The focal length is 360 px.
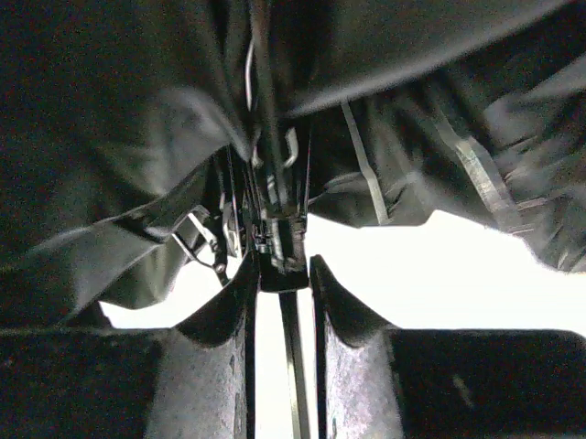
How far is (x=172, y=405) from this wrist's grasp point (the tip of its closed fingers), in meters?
0.118

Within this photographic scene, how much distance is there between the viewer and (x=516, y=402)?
1.20 inches

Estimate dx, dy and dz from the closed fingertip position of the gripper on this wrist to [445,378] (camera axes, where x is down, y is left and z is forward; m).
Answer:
(-0.004, -0.016, -0.118)

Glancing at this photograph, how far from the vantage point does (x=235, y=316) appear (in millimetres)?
85

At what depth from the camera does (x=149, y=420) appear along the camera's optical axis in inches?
1.17

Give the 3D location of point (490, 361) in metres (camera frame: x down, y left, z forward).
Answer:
(0.013, -0.018, 0.033)

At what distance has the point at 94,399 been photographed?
0.100 feet

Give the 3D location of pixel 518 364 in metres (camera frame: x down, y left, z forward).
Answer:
(0.014, -0.021, 0.033)

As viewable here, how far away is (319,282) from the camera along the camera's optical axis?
10.7 cm

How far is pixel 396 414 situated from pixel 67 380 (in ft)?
0.096

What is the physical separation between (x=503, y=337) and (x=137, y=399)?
0.034m

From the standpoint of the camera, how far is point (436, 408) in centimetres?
3.0

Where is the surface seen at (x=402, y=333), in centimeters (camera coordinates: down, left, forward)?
(1.1, -1.1, 3.5)

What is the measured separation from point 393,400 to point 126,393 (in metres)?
0.023

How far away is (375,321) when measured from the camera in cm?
7.8

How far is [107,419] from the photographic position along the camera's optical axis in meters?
0.030

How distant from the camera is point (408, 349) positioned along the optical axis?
34 mm

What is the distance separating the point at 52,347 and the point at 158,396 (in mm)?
12
